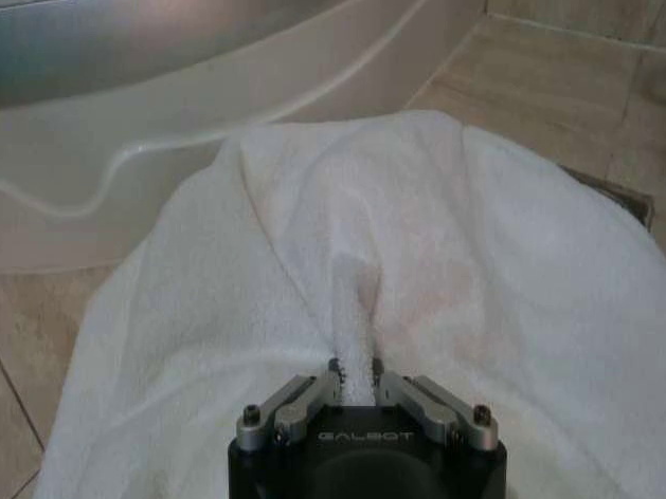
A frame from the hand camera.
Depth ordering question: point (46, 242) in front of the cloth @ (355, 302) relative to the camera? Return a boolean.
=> False
